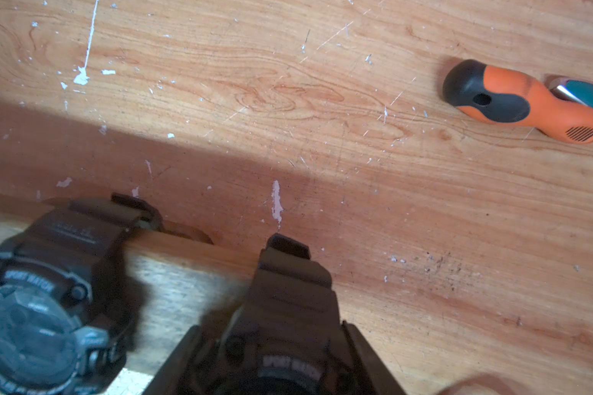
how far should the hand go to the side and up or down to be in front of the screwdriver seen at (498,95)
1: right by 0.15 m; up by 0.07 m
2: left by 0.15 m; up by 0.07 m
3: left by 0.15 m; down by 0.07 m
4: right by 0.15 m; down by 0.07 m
1
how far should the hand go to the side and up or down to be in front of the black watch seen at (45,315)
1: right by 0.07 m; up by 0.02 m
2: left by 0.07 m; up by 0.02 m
2
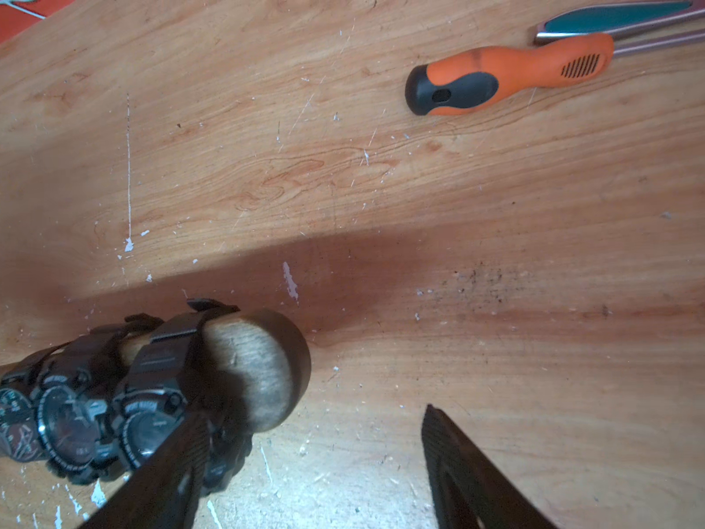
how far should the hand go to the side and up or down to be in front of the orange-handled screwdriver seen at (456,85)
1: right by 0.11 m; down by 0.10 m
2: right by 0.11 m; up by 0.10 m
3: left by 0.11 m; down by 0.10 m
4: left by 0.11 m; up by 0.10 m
2
